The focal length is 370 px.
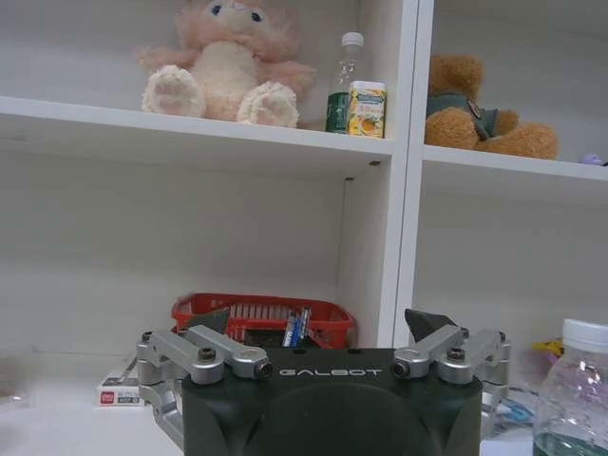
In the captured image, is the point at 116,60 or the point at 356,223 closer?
the point at 356,223

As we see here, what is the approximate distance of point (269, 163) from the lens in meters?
0.547

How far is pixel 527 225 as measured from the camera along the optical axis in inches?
27.85

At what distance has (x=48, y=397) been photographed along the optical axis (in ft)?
1.503

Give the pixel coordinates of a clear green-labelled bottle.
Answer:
(576,389)

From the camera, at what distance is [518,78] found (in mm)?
712

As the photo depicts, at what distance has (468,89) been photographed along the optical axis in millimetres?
591

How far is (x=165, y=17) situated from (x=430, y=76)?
1.509 feet

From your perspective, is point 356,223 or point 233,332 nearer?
point 233,332

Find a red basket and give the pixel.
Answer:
(261, 317)

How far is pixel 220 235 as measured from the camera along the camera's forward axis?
0.645 meters

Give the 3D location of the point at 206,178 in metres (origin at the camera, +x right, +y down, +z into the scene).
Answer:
(-0.160, -0.091, 0.643)

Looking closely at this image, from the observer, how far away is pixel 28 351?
1.949 ft

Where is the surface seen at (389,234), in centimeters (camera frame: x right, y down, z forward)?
(10.5, 0.4, 43.4)

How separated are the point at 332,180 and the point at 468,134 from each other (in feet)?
0.815

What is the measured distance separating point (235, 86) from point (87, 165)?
304mm

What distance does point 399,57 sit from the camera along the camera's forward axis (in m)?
0.440

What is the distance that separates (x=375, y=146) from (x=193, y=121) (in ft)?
0.682

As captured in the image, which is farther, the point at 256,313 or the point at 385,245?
the point at 256,313
